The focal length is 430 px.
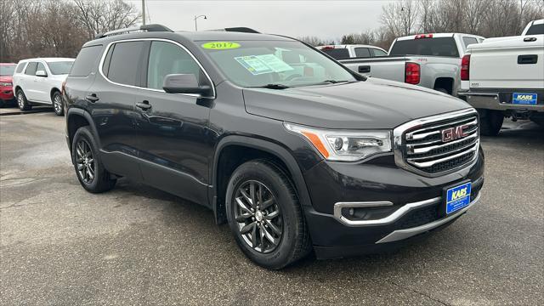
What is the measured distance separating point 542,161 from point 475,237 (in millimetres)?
3352

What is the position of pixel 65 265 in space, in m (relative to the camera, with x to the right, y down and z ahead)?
(-1.59, 0.87, 3.34)

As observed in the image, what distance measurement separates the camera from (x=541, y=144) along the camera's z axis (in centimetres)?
721

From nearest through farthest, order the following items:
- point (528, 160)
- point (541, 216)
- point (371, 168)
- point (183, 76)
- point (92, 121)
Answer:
point (371, 168)
point (183, 76)
point (541, 216)
point (92, 121)
point (528, 160)

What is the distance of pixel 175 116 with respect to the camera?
11.9ft

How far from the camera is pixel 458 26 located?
42.3 meters

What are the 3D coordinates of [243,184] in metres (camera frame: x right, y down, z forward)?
(-0.21, 0.23, 3.15)

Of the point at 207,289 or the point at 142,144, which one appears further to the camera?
the point at 142,144

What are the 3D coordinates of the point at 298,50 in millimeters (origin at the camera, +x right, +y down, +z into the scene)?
(267, -1021, 4312)

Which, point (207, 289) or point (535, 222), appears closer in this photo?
point (207, 289)

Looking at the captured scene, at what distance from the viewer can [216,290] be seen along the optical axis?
9.51ft

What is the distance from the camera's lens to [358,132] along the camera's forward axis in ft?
8.67

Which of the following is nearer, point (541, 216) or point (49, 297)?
point (49, 297)

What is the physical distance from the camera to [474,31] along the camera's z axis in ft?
134

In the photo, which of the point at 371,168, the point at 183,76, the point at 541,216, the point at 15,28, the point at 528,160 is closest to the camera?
the point at 371,168

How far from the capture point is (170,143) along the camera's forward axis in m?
3.72

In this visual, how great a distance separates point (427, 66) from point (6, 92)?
15713mm

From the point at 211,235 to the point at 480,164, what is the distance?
2271 millimetres

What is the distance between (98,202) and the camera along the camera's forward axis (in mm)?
4875

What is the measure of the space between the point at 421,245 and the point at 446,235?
0.31 metres

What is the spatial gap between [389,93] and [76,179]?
14.7 feet

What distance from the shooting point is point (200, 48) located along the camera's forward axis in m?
3.63

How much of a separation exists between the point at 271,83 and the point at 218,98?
1.51 feet
